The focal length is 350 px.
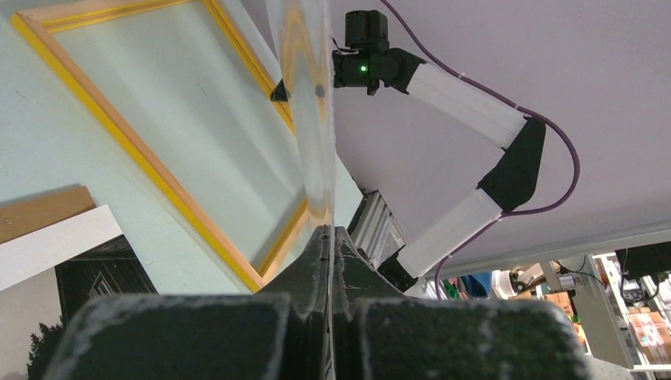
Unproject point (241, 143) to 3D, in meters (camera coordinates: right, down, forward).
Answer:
(-0.161, -0.079, 0.602)

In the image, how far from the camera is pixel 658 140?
2.223ft

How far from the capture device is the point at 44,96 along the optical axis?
0.383 metres

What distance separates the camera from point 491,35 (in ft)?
2.222

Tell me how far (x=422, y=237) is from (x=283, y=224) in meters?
0.244

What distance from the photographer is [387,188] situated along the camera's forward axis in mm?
943

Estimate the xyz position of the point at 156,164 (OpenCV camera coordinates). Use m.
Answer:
(-0.234, -0.034, 0.460)

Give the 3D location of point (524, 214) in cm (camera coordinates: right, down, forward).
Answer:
(43.8, 5.6, 81.5)

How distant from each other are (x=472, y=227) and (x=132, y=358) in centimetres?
57.9

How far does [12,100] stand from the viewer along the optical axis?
0.358m

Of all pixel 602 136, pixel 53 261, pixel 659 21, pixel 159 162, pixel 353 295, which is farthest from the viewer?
pixel 602 136

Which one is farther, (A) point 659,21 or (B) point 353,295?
(A) point 659,21

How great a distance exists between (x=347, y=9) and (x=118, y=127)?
51.8cm

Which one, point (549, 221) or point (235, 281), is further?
point (549, 221)

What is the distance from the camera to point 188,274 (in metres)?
0.455

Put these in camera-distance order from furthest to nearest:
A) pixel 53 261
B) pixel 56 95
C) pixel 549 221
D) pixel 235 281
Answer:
pixel 549 221 > pixel 235 281 > pixel 56 95 > pixel 53 261

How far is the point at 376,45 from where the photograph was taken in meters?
0.574

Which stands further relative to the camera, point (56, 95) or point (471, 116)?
point (471, 116)

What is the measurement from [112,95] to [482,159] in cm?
72.8

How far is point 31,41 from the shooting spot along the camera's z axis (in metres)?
0.388

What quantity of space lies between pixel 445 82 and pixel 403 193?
1.441 feet

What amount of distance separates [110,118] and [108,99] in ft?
0.097

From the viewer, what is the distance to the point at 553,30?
639mm
